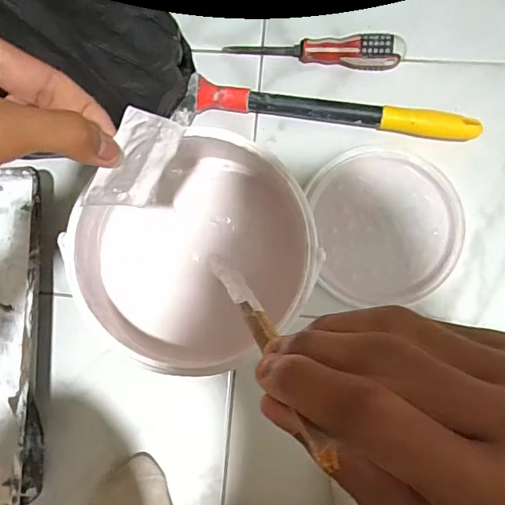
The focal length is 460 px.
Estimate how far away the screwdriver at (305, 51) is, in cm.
51.7
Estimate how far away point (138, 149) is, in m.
0.26
